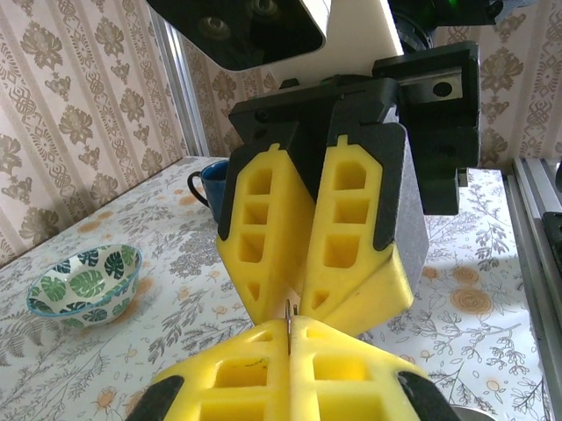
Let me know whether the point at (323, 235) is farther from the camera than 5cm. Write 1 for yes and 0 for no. 1
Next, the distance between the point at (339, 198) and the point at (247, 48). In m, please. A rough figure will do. 0.06
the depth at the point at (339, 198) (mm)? 105
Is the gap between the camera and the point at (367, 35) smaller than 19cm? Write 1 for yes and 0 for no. 1
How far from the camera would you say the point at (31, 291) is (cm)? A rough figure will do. 37
